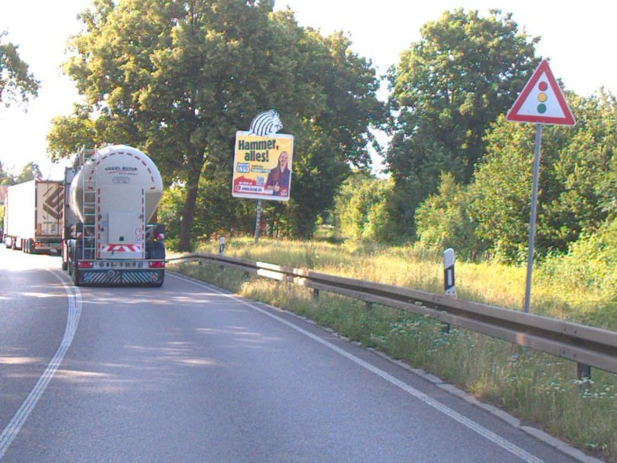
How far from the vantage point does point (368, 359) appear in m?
12.5

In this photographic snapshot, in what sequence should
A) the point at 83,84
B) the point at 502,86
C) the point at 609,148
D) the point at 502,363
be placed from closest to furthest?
the point at 502,363
the point at 609,148
the point at 83,84
the point at 502,86

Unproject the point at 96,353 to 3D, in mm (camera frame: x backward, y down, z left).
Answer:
(-12574, 1461, 2664)

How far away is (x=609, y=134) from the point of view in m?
35.2

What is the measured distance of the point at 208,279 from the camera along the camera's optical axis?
30962 mm

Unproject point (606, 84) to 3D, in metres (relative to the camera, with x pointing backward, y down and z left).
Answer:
(-37.31, -5.00, -10.62)

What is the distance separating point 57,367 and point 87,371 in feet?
1.47

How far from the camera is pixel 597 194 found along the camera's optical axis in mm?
32992

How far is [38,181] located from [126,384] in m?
46.0

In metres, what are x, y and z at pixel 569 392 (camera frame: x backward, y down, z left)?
(-8.54, 1.26, -2.13)

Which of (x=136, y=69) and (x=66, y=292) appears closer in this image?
(x=66, y=292)

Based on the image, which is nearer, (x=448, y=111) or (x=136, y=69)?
(x=136, y=69)

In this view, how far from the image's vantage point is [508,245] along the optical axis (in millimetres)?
36827

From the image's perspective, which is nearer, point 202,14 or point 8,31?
point 8,31

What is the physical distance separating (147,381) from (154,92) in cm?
3551

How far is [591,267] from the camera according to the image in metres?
26.0

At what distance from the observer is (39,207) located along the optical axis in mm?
54295

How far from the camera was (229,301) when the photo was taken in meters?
22.5

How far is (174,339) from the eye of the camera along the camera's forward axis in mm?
14403

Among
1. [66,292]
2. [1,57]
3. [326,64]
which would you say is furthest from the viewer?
[326,64]

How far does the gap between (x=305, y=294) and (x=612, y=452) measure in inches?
543

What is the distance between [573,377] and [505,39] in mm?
63116

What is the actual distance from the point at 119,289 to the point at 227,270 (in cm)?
394
